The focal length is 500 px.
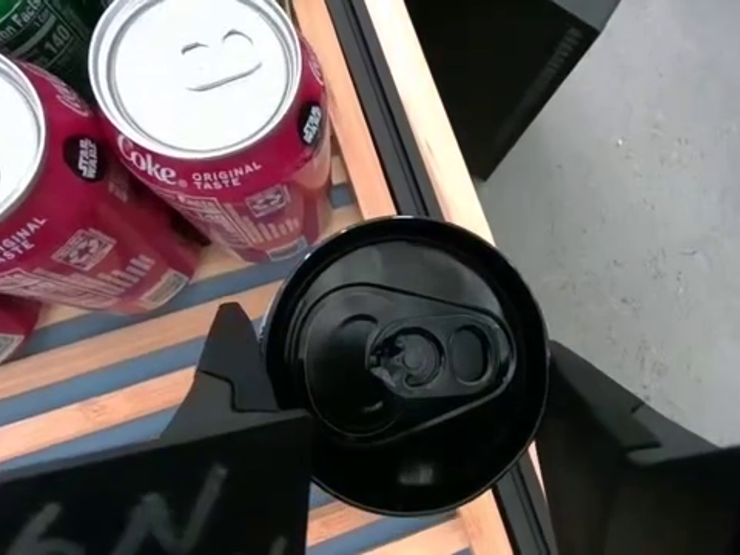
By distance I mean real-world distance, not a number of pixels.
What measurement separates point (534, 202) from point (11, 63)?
1.05 meters

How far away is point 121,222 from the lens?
15.6 centimetres

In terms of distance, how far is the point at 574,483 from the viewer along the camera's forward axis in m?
0.08

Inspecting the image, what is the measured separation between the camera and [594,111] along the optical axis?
112.0 cm

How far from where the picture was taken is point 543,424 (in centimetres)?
9.6

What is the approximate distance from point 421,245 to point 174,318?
0.17m

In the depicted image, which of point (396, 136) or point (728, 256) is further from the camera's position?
point (728, 256)

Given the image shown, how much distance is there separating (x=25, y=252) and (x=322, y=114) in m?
0.09

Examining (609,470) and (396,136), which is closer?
(609,470)

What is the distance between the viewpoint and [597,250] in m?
1.06

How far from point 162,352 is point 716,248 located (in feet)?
3.96

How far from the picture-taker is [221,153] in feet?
0.42

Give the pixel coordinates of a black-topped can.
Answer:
[410, 363]

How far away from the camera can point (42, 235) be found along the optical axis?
13.3cm

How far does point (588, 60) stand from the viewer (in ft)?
3.76

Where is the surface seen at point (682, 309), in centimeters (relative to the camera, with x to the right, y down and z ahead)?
(67.7, 6.9, 104.2)

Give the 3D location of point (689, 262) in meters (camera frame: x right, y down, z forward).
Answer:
(0.706, -0.032, 1.060)

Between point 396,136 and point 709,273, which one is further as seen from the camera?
point 709,273
